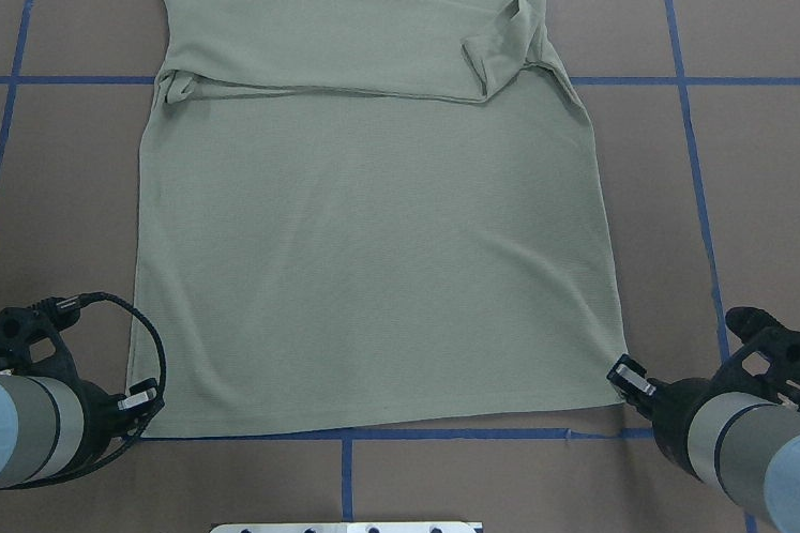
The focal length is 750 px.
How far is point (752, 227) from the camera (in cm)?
83.9
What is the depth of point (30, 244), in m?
0.82
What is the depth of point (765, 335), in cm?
57.1
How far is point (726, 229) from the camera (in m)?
0.84
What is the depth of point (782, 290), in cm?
81.9
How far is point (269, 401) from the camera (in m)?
0.76
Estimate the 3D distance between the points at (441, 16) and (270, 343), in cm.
44.1
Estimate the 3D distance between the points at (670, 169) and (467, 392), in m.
0.35
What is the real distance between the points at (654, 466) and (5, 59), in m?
0.86
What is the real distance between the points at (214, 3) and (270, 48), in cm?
9.4
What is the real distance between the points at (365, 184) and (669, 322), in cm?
36.0
